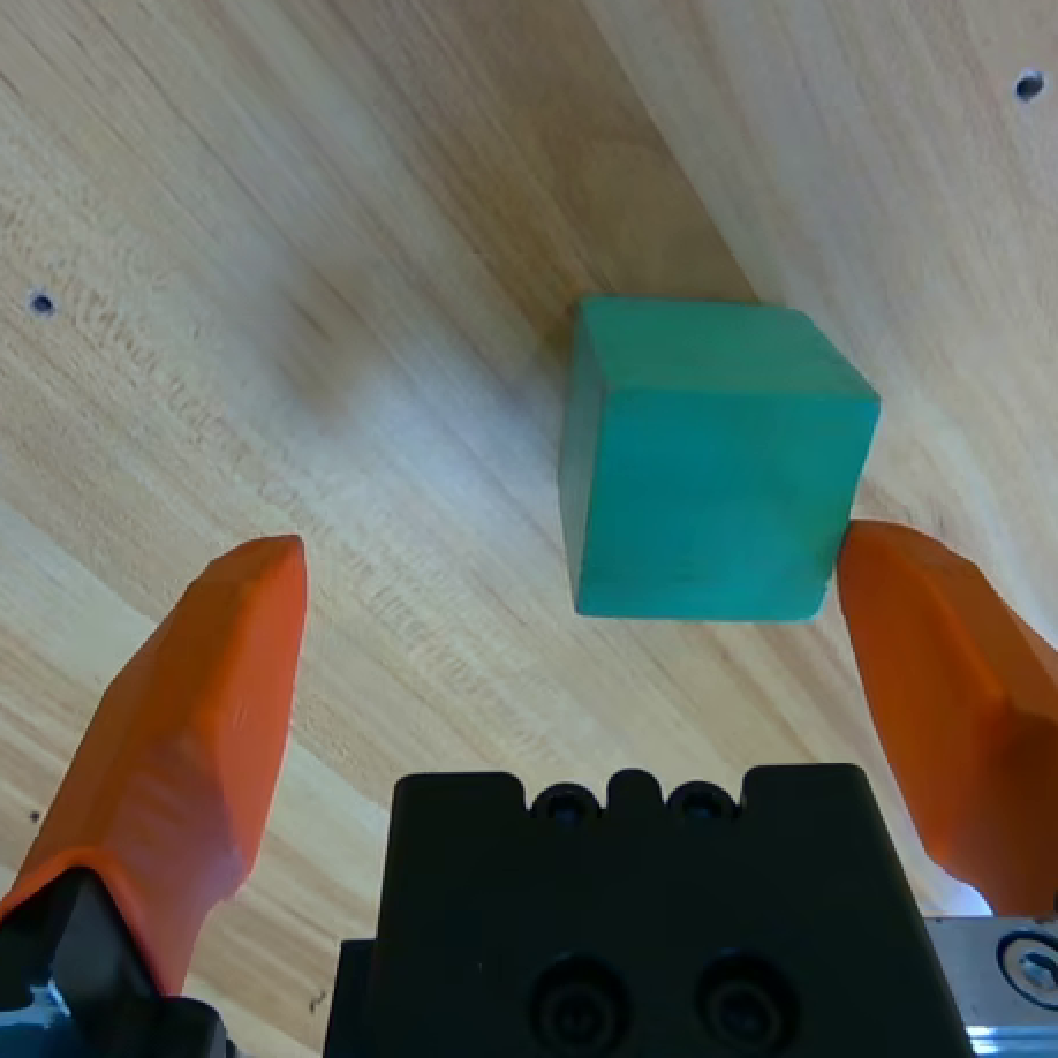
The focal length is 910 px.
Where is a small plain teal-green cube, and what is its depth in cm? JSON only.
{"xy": [720, 422], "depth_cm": 13.1}
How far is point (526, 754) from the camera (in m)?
0.22
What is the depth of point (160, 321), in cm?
15.9
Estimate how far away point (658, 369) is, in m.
0.13
